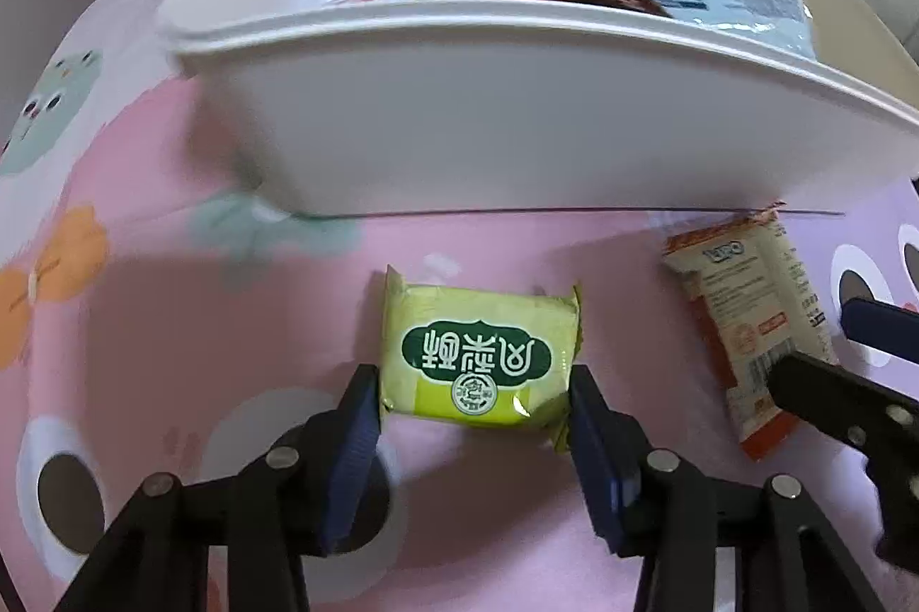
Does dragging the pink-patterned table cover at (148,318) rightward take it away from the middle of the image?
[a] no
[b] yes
[a] no
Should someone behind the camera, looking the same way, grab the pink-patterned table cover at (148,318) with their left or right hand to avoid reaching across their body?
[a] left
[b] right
[a] left
